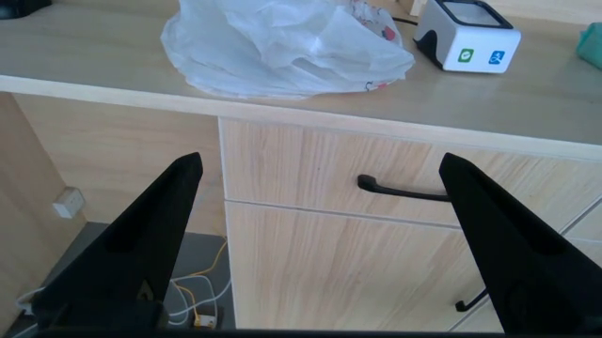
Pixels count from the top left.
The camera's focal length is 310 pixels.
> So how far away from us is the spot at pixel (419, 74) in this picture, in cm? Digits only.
38.7
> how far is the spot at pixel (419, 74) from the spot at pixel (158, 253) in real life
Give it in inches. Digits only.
15.1
